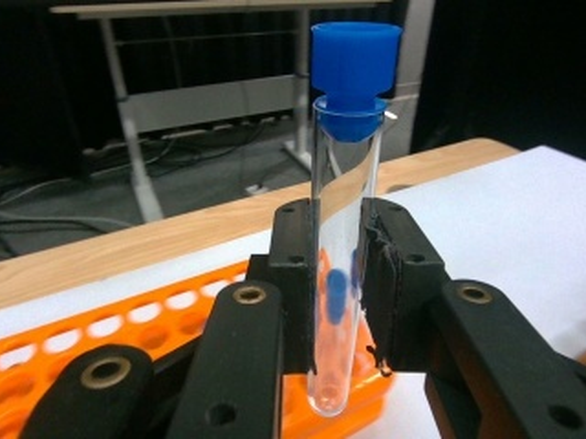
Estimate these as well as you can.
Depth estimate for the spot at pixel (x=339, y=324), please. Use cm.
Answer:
Roughly 9.2 cm
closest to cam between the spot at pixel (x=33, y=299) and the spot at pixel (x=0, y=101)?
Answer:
The spot at pixel (x=33, y=299)
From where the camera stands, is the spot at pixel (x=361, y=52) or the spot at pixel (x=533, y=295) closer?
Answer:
The spot at pixel (x=361, y=52)
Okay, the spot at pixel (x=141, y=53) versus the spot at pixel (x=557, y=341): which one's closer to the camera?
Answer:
The spot at pixel (x=557, y=341)
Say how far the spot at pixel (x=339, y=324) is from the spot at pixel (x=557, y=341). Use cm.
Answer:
Roughly 27.2 cm
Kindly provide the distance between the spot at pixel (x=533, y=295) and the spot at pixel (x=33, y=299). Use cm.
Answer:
Roughly 41.9 cm
